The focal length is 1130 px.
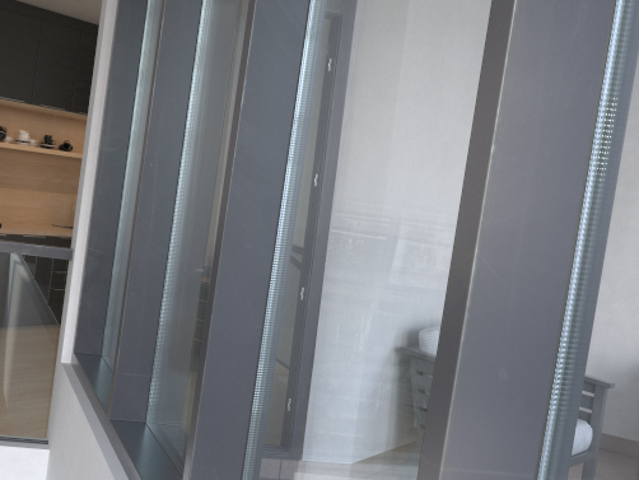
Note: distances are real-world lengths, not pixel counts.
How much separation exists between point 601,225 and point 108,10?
3.86m

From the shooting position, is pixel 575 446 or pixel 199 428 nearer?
pixel 575 446

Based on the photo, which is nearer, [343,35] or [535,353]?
[535,353]

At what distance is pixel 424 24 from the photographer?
1.89 m

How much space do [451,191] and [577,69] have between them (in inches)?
15.7

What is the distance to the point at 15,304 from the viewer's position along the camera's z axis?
493 centimetres

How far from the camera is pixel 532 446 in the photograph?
137 centimetres

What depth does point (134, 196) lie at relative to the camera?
15.0ft

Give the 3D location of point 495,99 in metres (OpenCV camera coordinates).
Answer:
(0.20, -0.16, 1.33)

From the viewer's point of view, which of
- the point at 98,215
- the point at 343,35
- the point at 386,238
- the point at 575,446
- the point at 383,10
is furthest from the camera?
the point at 98,215

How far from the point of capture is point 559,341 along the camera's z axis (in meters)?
1.37

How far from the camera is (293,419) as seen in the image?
2.27 metres

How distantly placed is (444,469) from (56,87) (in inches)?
339

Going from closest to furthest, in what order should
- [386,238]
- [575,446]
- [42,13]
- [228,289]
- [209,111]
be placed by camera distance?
[575,446] < [386,238] < [228,289] < [209,111] < [42,13]

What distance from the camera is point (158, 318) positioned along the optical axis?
3.72 m

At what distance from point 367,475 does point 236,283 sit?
0.75 meters

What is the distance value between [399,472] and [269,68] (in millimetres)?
1074

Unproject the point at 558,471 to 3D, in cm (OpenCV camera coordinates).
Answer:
(27, 27, 134)

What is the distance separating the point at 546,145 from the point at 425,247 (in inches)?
17.9

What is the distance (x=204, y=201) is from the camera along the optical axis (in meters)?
3.30

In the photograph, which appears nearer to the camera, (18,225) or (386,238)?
(386,238)

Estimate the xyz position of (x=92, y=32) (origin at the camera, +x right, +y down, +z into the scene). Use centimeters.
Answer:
(-200, -183, 985)

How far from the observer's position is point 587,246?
134 centimetres
